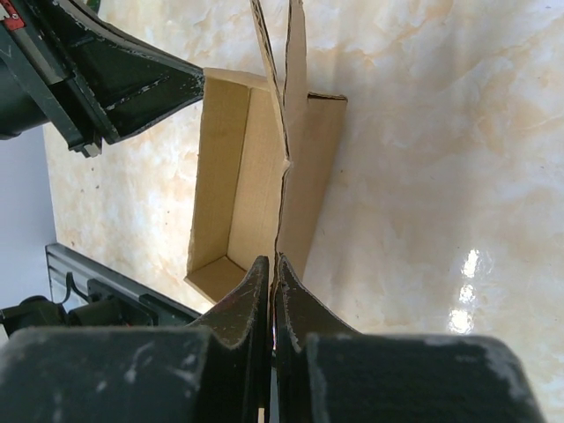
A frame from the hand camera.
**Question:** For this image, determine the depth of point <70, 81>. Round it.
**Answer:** Roughly 8 inches.

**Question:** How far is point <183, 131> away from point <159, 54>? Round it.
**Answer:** Around 6 inches.

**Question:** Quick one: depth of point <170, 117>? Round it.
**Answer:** I'd say 15 inches.

